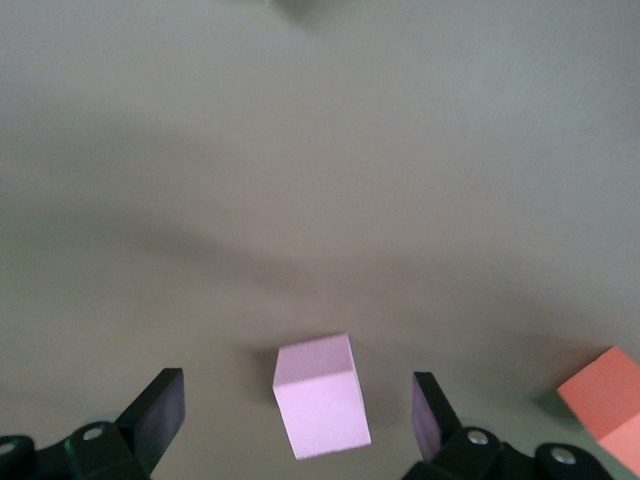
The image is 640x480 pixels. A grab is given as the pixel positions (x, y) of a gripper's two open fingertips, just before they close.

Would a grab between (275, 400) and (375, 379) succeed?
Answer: Yes

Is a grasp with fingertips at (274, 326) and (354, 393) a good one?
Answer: No

